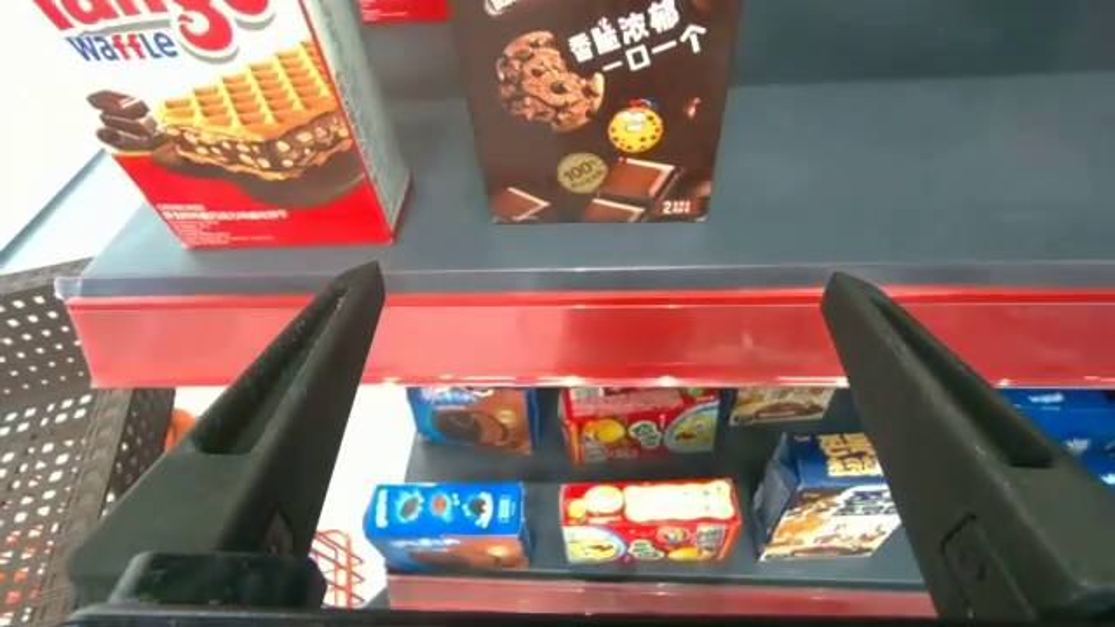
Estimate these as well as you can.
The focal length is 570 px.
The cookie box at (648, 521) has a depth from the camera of 47.6 centimeters.
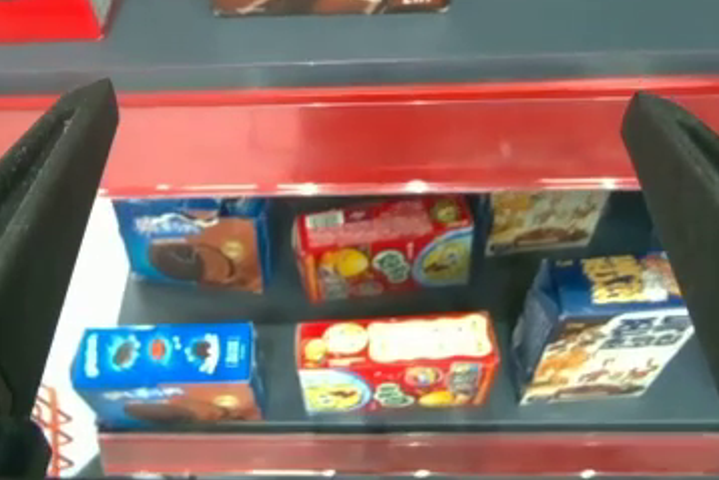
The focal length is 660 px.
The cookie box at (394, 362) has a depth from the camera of 48.9 centimeters.
